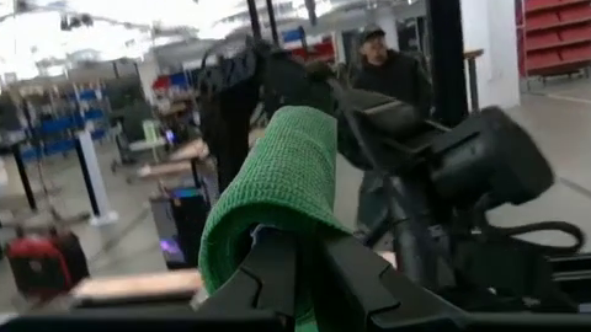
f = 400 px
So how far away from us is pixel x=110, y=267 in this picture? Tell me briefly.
About 2.69 meters.
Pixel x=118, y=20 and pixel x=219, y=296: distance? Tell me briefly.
roughly 4.84 meters
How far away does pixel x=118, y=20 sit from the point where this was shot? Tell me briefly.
It's about 4.20 meters away.
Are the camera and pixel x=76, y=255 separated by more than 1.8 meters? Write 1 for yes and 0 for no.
1
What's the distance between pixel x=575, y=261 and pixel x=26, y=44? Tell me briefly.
About 4.91 meters.
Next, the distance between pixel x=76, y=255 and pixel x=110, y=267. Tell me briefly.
~0.33 meters
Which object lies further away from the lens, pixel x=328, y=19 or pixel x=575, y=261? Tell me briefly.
Pixel x=328, y=19.
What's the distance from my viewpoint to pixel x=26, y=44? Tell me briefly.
Somewhere near 4.00 meters.
